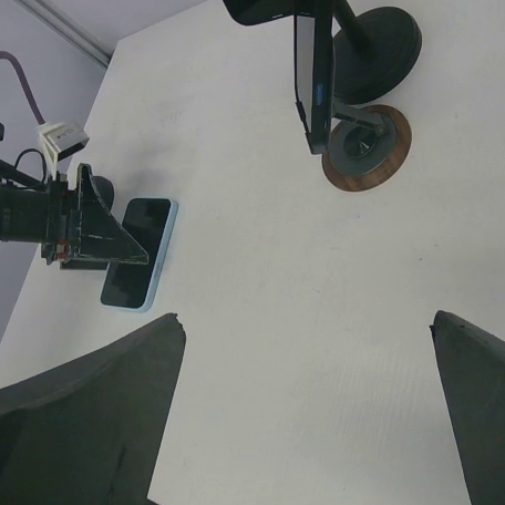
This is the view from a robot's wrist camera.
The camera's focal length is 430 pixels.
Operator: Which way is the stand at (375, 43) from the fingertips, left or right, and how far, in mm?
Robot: 66 mm to the right
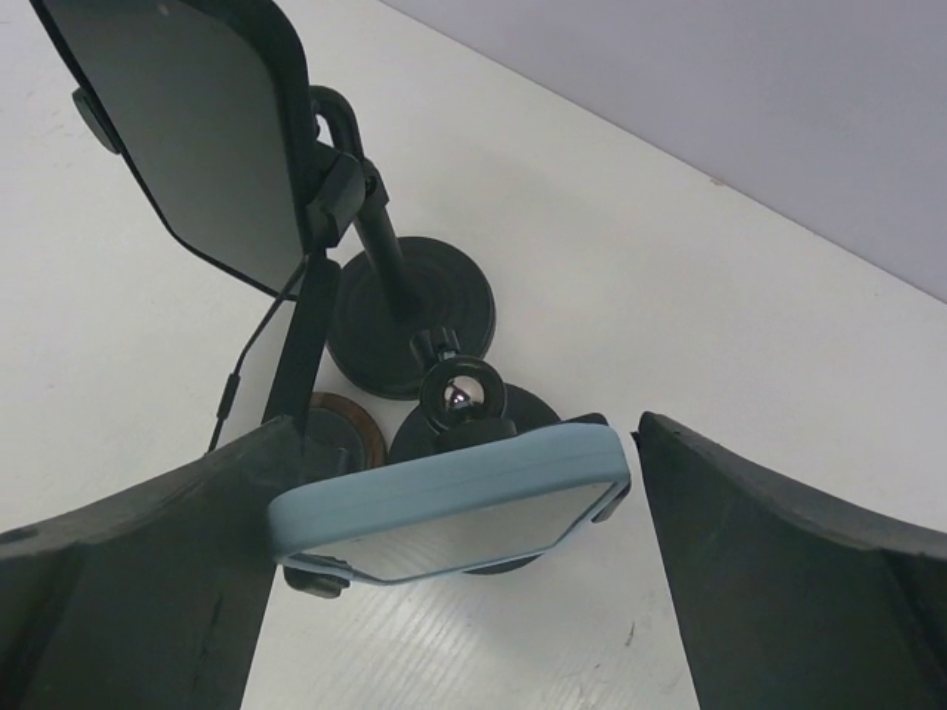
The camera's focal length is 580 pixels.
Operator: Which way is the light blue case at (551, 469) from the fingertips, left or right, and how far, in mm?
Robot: 16 mm to the right
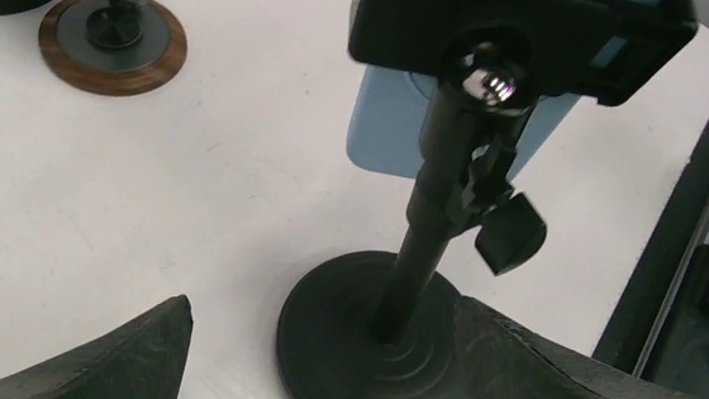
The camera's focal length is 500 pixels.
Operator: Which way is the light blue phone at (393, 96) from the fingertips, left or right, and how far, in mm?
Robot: 25 mm to the right
